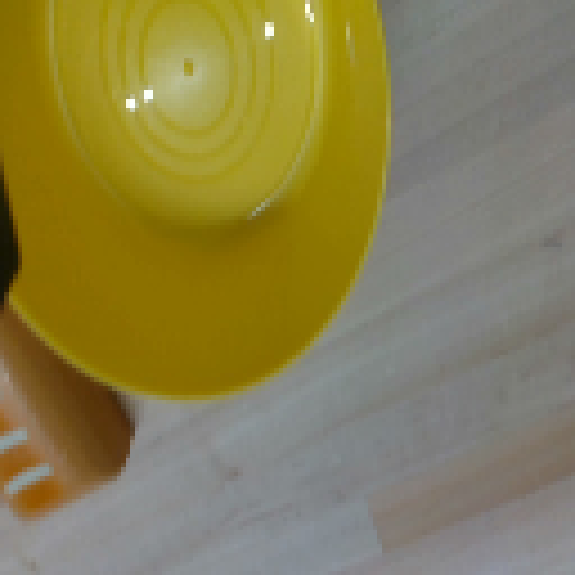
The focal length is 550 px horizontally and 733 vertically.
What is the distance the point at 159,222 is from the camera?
0.189 meters

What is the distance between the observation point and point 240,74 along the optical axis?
6.95 inches

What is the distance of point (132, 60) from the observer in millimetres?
176

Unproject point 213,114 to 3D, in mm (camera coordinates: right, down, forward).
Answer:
(-24, -42, 181)

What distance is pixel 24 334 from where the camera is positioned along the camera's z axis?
0.630ft

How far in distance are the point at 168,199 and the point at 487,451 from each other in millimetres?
166

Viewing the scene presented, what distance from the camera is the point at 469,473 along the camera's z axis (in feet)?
0.850

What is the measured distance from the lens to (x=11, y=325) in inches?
7.42

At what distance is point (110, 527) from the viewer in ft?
0.869

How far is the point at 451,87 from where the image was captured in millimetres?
183

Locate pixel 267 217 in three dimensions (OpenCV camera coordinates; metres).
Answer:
(-0.007, -0.017, 0.187)

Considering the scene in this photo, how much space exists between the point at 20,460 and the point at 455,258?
17.1 centimetres

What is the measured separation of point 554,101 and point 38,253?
16.8cm

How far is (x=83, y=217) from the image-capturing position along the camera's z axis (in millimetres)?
179

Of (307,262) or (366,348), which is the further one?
(366,348)

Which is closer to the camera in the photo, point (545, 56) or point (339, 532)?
point (545, 56)

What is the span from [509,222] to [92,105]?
149 millimetres

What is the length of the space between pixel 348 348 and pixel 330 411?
2.6 centimetres

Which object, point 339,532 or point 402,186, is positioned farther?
point 339,532

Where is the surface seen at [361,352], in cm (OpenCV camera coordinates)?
(3.0, 2.0, 22.7)

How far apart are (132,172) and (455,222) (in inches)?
4.54
